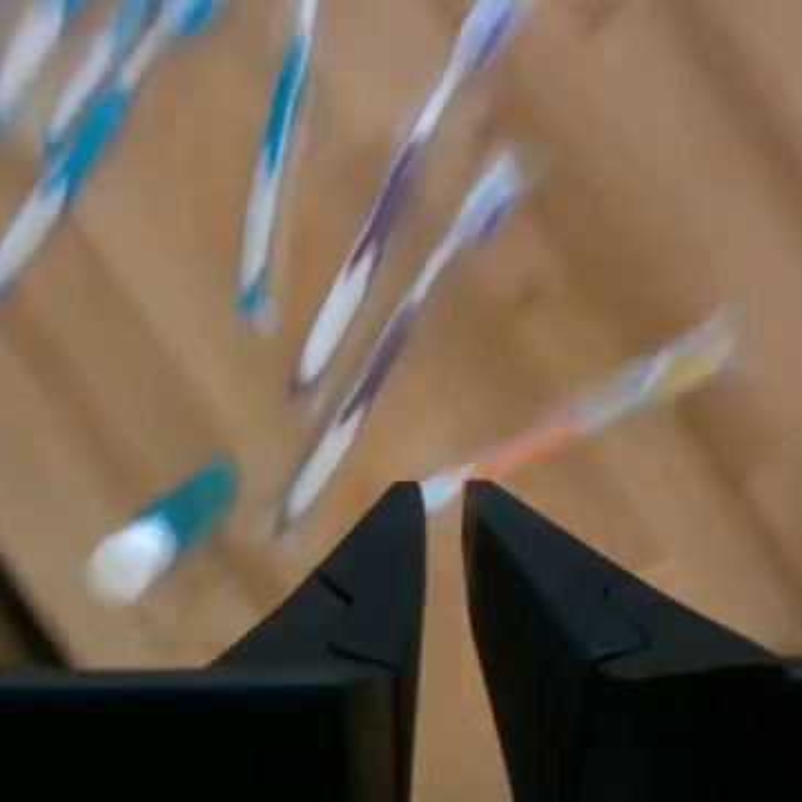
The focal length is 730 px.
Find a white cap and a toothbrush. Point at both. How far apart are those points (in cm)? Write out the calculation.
White cap: at (134, 555), depth ≈ 27.1 cm
Toothbrush: at (333, 324), depth ≈ 33.0 cm
Gap across the image ≈ 11.6 cm
Depth gap = 33.0 - 27.1 = 5.9 cm
Distance = sqrt(gap across the image^2 + depth gap^2) = sqrt(11.6^2 + 5.9^2) = 13.0 cm
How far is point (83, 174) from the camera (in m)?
0.332
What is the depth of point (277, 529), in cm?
35.7
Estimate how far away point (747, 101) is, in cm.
28.7
